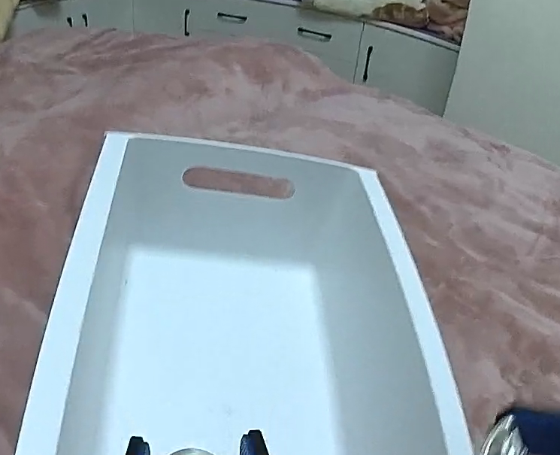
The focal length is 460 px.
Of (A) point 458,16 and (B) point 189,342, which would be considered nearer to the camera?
(B) point 189,342

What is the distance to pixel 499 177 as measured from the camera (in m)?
0.606

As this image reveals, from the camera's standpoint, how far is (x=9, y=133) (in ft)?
1.497

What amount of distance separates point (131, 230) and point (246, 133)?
25.5cm

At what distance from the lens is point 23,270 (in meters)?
0.301

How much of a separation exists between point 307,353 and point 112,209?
0.163m

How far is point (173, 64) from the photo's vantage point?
61.1cm

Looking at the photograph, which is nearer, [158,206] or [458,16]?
[158,206]

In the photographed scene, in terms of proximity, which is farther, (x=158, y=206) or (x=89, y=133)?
(x=89, y=133)

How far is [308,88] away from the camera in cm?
73.6

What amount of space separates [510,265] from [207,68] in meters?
0.461

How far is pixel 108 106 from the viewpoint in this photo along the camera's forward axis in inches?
19.19

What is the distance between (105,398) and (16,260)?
0.140 m

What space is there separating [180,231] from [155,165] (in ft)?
0.197

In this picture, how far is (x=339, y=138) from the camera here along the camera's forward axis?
1.900ft

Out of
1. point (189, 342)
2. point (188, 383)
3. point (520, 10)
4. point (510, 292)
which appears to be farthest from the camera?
point (520, 10)

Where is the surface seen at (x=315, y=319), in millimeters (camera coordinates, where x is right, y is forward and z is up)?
(27, 336, -67)

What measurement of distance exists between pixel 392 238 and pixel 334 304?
0.081 metres

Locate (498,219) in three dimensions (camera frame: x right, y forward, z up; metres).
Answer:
(0.265, 0.517, 0.022)

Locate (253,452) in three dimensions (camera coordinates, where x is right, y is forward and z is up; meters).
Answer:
(-0.005, 0.102, -0.054)

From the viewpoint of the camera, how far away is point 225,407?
261 mm

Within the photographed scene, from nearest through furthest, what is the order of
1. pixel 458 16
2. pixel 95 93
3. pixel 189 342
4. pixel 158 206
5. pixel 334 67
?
pixel 189 342 < pixel 158 206 < pixel 95 93 < pixel 458 16 < pixel 334 67

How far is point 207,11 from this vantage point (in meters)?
1.798
